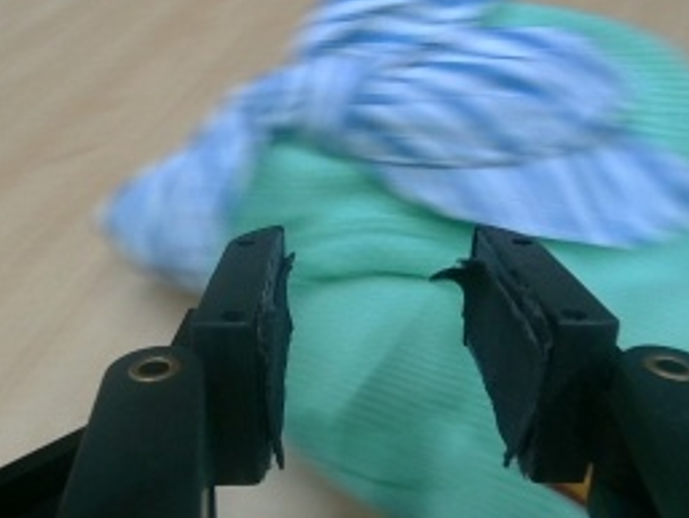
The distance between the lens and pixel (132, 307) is 151 millimetres.
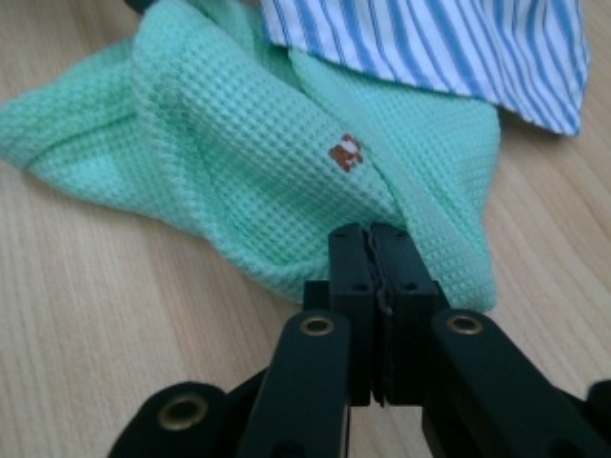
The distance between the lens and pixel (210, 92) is 88 millimetres.
